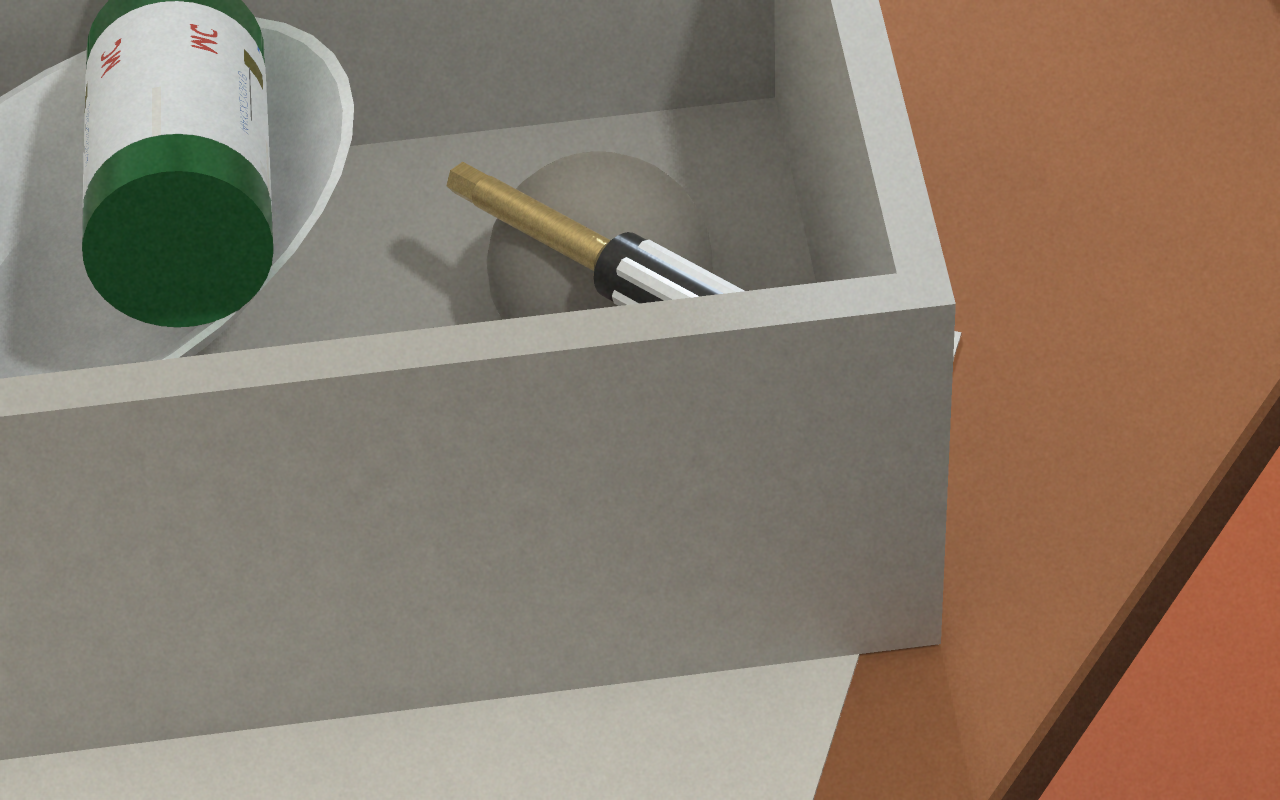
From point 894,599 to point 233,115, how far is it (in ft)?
0.630

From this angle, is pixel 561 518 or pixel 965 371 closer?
pixel 561 518

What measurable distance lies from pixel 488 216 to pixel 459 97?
3.5 centimetres

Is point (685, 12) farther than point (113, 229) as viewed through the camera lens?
Yes

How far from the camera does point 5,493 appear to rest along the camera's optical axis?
849mm

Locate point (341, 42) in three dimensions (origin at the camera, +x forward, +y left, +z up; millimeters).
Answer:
(1019, 78, 94)

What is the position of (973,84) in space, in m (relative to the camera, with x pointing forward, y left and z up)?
(1.063, -0.091, 0.086)

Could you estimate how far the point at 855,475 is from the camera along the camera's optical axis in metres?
0.882

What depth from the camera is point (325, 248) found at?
102.3cm

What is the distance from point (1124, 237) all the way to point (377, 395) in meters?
0.262

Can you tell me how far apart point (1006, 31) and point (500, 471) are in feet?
0.904

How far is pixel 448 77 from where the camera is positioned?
1.034m

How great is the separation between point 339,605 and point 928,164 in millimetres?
237

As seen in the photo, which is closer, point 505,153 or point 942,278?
point 942,278

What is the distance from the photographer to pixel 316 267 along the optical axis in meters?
1.018

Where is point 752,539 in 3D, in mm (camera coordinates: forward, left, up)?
(895, -26, -32)

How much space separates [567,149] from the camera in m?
1.044

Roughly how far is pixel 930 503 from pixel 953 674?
0.056 m

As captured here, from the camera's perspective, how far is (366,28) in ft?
3.336

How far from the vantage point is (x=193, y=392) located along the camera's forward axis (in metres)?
0.833

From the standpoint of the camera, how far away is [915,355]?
0.854m
